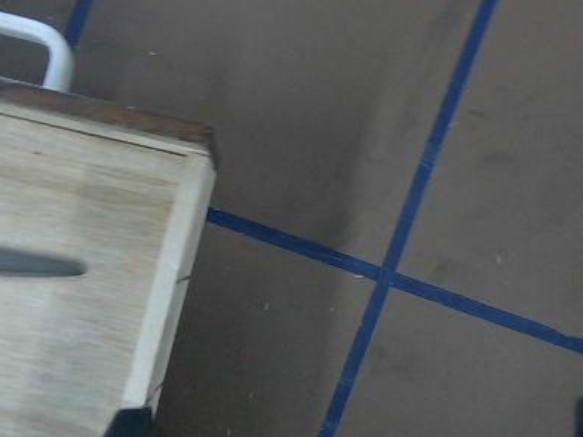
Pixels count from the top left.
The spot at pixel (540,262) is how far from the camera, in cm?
Roughly 45.1 cm.

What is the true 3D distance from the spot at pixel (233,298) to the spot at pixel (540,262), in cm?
Best guess: 20.2 cm.

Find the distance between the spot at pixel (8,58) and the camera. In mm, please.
I'd estimate 438 mm.

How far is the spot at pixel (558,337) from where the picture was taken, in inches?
Looks like 17.9 in.

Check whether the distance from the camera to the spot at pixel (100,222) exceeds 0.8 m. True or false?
False.

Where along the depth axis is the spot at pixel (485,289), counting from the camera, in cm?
45.2 cm or so.

